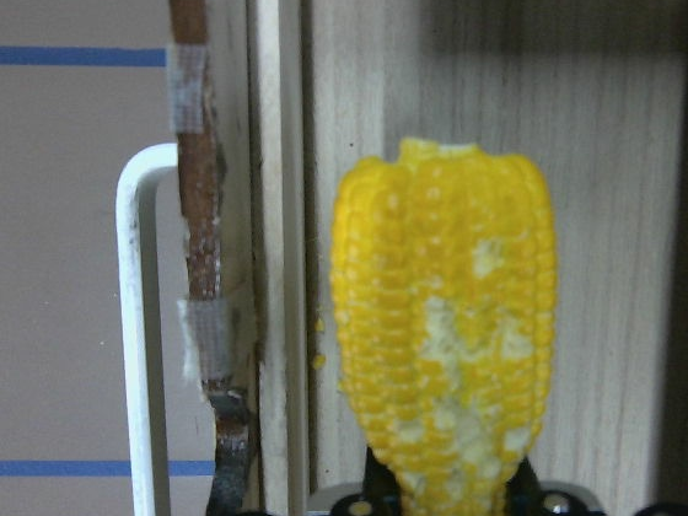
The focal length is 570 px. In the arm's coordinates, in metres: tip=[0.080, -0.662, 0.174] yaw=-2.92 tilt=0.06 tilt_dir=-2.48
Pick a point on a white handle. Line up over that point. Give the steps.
White handle: pixel (135, 203)
Spot straight below the gripper: (440, 458)
Error right in the picture: about -0.090 m
Error up in the picture: about 0.073 m
Picture right, in the arm's axes = (cos(yaw), sin(yaw)) = (cos(-2.92), sin(-2.92)) = (-0.976, -0.220)
Picture up, in the arm's axes = (-sin(yaw), cos(yaw)) = (0.220, -0.976)
Move = error right * picture right + error up * picture up = -0.090 * (-0.976, -0.220) + 0.073 * (0.220, -0.976) = (0.104, -0.051) m
Target = tip + move = (0.080, -0.662) + (0.104, -0.051) = (0.184, -0.713) m
Length of the move = sqrt(0.104^2 + (-0.051)^2) = 0.116 m
Already lined up (within 0.02 m)? 0.116 >= 0.02, so no
